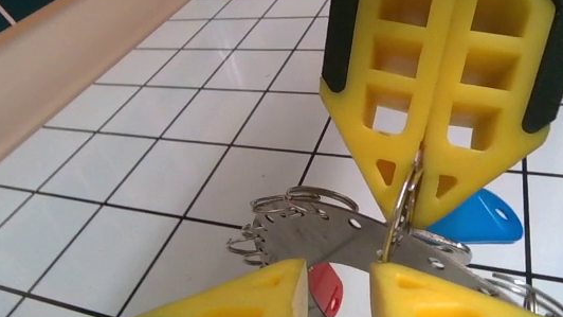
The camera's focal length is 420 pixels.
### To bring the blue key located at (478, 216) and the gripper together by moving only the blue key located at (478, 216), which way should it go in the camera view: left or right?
Left.

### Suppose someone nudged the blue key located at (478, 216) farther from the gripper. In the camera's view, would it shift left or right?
Right.

